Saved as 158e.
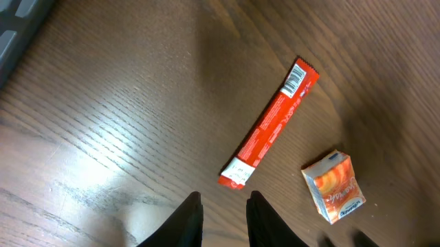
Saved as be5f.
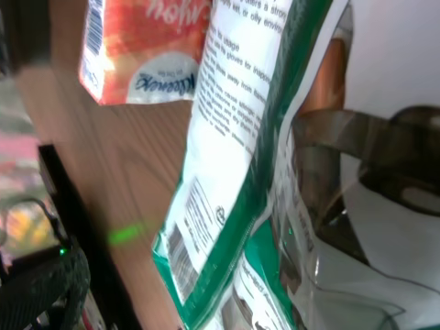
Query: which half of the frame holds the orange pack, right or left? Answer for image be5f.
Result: Left.
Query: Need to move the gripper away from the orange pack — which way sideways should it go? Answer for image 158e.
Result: Left.
